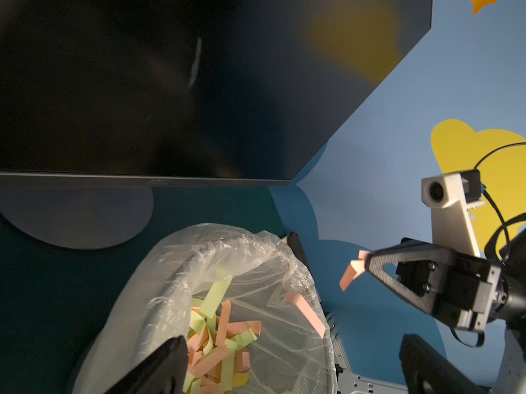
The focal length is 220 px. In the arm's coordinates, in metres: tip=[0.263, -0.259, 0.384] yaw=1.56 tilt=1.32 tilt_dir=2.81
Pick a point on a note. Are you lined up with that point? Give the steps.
Note: at (350, 272)
Going straight down, the gripper lands at: (68, 384)
Gap right in the image ≈ 0.112 m
Gap up in the image ≈ 0.077 m
Image right, in the arm's axes = (cos(yaw), sin(yaw)) = (cos(1.56), sin(1.56)) = (0.011, 1.000)
Image up, in the arm's axes = (-sin(yaw), cos(yaw)) = (-1.000, 0.011)
Move = gap right × image right + gap up × image up = 0.112 × (0.011, 1.000) + 0.077 × (-1.000, 0.011) = (-0.076, 0.113) m
Target = tip + move = (0.263, -0.259) + (-0.076, 0.113) = (0.187, -0.146) m
Length of the move = √((-0.076)² + 0.113²) = 0.136 m
Lined up (within 0.02 m)? 0.136 ≥ 0.02, so no
